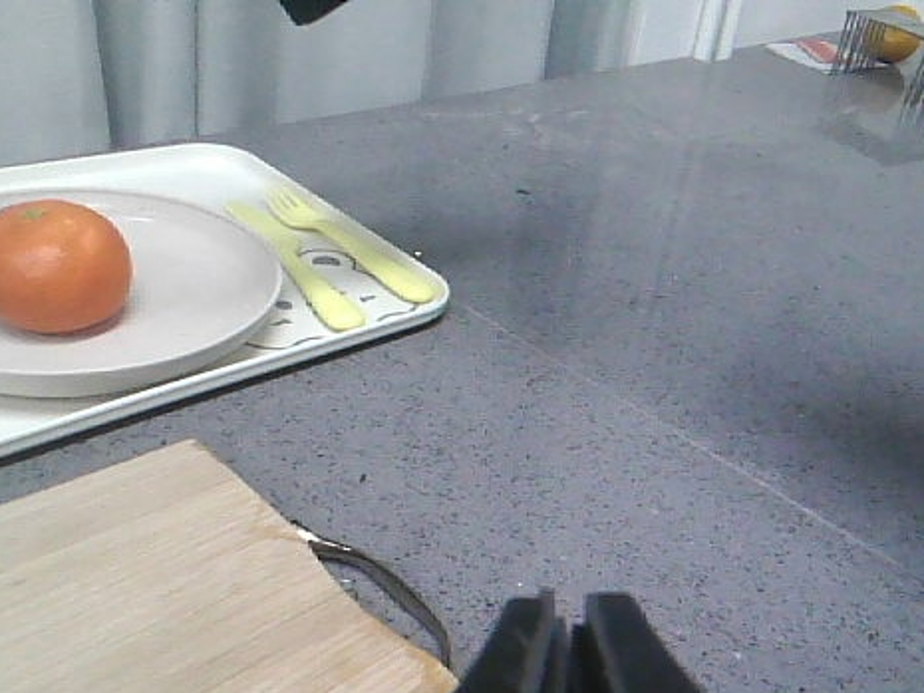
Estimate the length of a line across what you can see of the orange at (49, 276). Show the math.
Physical size ≈ 6.5 cm
Edges: (49, 199), (49, 334)
Apparent size = 334 - 199 = 135 px
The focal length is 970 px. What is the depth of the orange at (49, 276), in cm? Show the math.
Distance = focal length * physical size / apparent size = 970 * 6.5 / 135 = 46.7 cm
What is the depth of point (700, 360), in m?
0.59
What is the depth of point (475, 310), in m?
0.59
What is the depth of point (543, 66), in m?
1.02
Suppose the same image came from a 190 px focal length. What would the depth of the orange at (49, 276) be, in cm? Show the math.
Distance = focal length * physical size / apparent size = 190 * 6.5 / 135 = 9.1 cm
